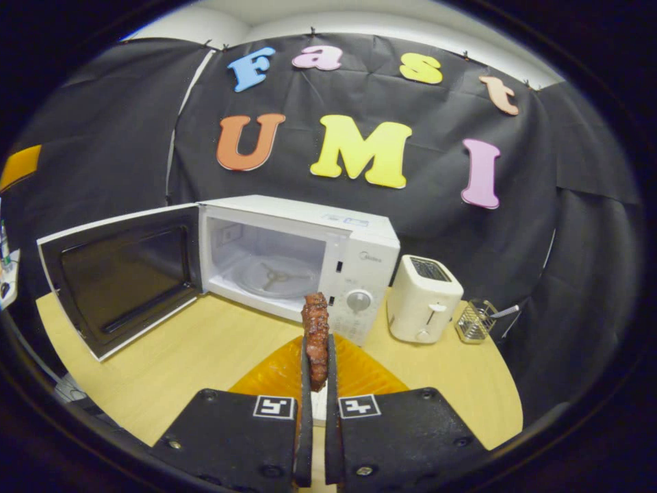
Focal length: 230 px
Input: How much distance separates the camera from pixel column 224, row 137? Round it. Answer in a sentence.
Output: The depth of pixel column 224, row 137 is 0.73 m.
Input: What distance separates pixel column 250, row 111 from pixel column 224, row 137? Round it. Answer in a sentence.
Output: A straight line from pixel column 250, row 111 to pixel column 224, row 137 would be 0.17 m long.
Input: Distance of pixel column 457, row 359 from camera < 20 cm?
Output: no
